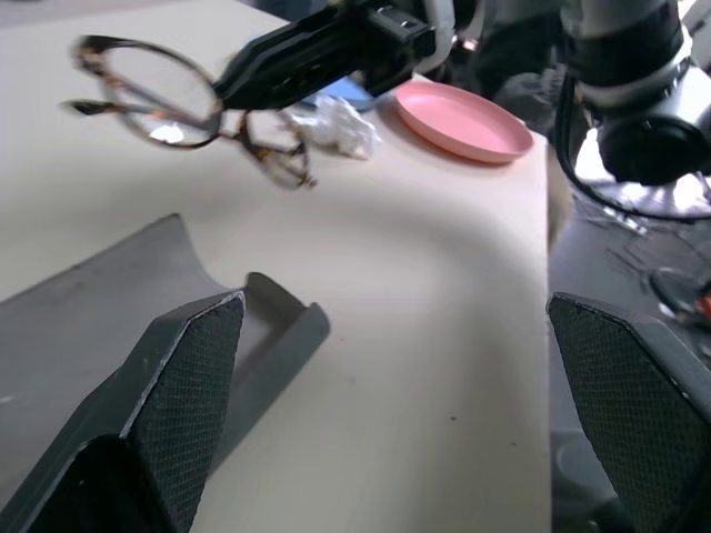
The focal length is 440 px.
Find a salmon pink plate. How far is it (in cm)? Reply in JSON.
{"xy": [456, 119], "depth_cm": 61.7}
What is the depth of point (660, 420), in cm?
6.4
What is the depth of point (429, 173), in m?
0.464
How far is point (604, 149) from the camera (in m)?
0.302
